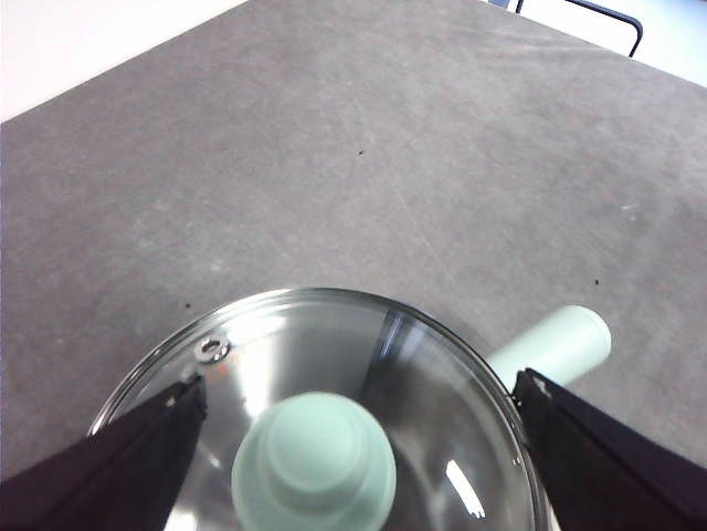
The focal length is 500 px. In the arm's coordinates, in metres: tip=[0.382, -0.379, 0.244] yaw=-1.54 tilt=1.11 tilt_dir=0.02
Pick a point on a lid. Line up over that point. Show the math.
Lid: at (273, 347)
Spot straight below the gripper: (364, 436)
Error right in the picture ≈ -0.035 m
Error up in the picture ≈ 0.049 m
Picture right, in the arm's axes = (cos(yaw), sin(yaw)) = (cos(-1.54), sin(-1.54)) = (0.031, -1.000)
Picture up, in the arm's axes = (-sin(yaw), cos(yaw)) = (1.000, 0.031)
Move = error right · picture right + error up · picture up = -0.035 · (0.031, -1.000) + 0.049 · (1.000, 0.031) = (0.048, 0.037) m
New position = tip + move = (0.382, -0.379) + (0.048, 0.037) = (0.430, -0.342) m
Length of the move = √(0.048² + 0.037²) = 0.061 m
Lined up before the move (within 0.02 m)? 0.061 ≥ 0.02, so no
